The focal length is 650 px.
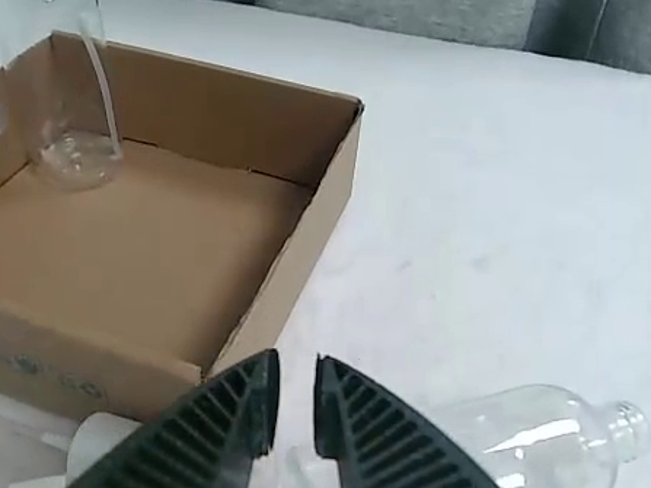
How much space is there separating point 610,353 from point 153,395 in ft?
0.59

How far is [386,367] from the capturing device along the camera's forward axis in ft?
0.81

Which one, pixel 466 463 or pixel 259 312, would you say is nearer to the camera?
pixel 466 463

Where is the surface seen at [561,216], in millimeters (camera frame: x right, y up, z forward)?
(114, 13, 318)

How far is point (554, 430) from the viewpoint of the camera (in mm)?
232

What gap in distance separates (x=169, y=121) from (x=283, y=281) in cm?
12.6

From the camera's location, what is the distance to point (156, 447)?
0.10 m

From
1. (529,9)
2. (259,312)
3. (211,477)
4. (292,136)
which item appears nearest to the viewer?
(211,477)

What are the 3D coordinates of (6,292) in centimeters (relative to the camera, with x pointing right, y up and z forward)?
(-12.6, -1.9, 25.9)

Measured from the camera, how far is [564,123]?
1.235 ft

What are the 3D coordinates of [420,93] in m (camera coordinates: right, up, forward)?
(0.056, 0.088, 0.389)

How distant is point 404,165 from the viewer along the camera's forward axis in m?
0.34

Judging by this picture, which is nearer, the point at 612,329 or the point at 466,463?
the point at 466,463

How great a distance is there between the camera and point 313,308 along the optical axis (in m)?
0.27

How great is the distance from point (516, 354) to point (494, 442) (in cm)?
4.2

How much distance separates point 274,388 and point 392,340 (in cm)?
12.9

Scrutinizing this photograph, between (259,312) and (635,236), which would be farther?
(635,236)

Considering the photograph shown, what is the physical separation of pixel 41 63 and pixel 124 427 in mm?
173

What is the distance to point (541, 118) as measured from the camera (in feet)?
1.24

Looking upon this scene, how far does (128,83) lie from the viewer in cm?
30.8

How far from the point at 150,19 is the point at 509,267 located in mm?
287

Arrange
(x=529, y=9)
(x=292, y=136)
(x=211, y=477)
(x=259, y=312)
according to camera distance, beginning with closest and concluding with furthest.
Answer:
(x=211, y=477), (x=259, y=312), (x=292, y=136), (x=529, y=9)

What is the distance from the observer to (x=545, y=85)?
0.41 m
